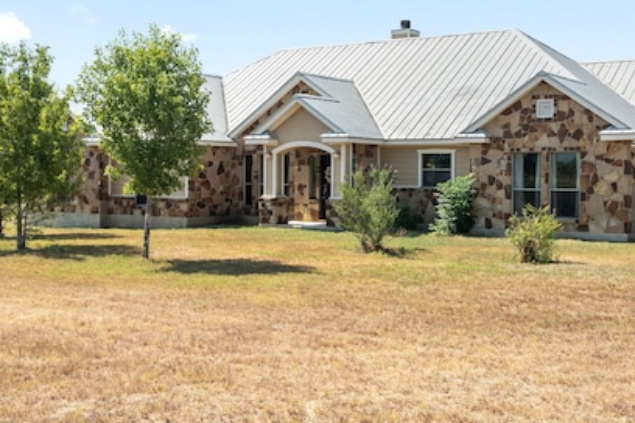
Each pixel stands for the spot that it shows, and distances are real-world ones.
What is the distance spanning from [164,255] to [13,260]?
3314 mm

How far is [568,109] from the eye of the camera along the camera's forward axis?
23.8m

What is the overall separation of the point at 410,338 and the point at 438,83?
20372 millimetres

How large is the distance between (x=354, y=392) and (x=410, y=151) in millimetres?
19957

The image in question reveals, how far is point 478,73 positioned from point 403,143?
14.5ft

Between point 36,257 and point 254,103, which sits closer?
point 36,257

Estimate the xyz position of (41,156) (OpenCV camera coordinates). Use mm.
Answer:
(-6804, -1373, 21631)

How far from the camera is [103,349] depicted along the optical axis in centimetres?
987

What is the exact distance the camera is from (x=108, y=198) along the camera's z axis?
30.4 m

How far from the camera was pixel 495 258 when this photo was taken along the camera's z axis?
19009 mm

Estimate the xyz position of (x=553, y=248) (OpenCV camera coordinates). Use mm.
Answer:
(5227, 811, 19065)

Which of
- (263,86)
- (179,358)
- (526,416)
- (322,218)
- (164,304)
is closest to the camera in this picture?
(526,416)

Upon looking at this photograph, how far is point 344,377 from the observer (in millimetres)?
8626

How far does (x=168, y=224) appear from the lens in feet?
96.4

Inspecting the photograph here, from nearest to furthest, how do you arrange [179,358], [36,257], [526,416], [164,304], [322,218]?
[526,416], [179,358], [164,304], [36,257], [322,218]

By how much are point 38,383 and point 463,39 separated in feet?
85.6

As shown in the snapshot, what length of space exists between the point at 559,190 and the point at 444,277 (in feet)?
31.9

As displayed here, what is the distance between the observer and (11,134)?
21.3 meters

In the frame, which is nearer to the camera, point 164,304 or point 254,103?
point 164,304

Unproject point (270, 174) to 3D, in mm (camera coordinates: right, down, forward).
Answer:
(-1555, -1209, 28539)

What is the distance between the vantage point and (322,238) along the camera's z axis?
2445 cm

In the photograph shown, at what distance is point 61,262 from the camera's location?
19.3 m
